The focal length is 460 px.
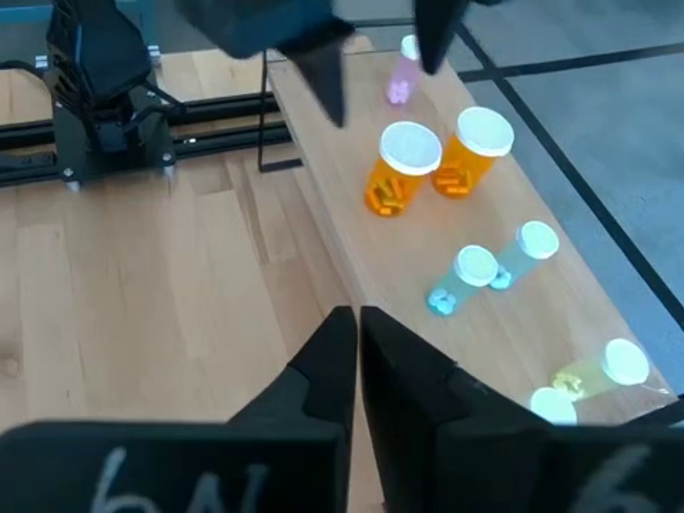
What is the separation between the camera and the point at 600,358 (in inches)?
11.73

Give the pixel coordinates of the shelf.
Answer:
[324, 227]

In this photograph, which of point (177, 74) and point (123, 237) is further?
point (177, 74)

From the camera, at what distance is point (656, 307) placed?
165.8cm

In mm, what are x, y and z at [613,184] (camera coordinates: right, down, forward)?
(1098, -293, 1938)

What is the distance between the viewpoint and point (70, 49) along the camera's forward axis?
14.87 inches

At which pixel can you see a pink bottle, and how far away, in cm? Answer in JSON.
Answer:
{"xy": [402, 87], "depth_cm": 44.7}

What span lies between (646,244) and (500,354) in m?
1.791

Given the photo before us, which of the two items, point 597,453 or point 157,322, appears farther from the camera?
point 157,322

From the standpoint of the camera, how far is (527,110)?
6.831 feet

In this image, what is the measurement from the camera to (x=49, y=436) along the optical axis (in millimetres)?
33

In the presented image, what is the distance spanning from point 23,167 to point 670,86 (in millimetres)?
2834

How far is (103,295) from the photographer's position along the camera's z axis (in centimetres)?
44.9

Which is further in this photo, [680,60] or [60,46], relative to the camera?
[680,60]

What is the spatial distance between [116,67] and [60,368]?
28.0cm

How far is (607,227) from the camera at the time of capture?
1.809 m

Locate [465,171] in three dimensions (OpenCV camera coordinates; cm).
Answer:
(10.1, -7.0, 38.9)

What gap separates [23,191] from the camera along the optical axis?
0.487 meters

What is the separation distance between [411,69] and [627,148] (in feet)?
6.689
